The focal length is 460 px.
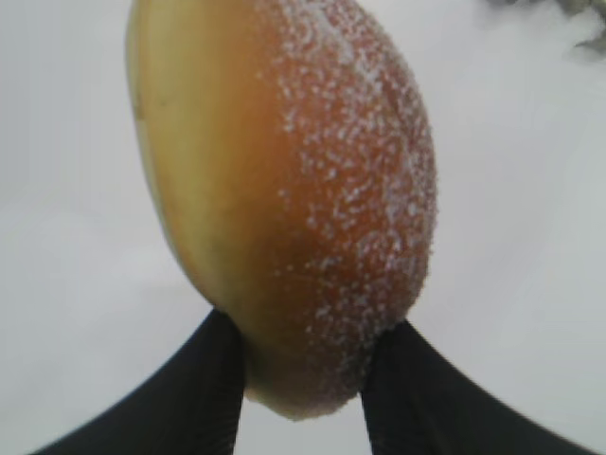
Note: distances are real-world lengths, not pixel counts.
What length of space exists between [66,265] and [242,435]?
107 millimetres

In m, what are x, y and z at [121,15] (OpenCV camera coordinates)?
(-0.069, -0.074, 0.177)

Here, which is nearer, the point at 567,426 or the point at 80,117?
the point at 80,117

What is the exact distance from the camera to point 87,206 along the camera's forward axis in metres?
0.19

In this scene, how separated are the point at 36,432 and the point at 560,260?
0.24 metres

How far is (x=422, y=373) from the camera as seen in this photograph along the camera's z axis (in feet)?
0.27

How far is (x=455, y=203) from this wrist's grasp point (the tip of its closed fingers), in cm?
10.2

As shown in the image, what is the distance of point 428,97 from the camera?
0.19 meters

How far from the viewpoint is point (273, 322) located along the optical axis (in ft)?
0.30

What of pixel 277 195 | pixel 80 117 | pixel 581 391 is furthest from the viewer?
pixel 581 391

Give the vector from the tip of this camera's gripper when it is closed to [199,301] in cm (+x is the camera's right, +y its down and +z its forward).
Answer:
(-4.4, 1.4, 7.9)

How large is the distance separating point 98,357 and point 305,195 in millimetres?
168

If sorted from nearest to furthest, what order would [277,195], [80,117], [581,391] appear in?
1. [277,195]
2. [80,117]
3. [581,391]

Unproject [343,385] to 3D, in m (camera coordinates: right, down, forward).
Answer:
(0.008, 0.038, 0.102)

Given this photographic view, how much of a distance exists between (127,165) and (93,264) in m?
0.04

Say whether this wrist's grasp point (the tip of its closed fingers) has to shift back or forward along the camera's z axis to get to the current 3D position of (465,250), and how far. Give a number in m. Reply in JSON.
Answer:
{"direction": "forward", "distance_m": 0.077}

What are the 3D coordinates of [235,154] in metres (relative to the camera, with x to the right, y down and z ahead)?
(-0.012, -0.009, 0.078)

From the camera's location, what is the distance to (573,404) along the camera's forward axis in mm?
212

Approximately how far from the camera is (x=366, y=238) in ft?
0.26

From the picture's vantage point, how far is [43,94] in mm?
183

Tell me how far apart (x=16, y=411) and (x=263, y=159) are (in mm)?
203

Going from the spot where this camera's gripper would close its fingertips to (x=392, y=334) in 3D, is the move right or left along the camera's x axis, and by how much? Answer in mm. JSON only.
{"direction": "right", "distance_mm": 19}

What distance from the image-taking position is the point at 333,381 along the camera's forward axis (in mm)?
100

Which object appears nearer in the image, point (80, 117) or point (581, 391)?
point (80, 117)

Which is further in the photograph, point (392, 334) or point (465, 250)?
point (465, 250)

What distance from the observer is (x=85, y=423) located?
208mm

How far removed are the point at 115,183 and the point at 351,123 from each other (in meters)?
0.14
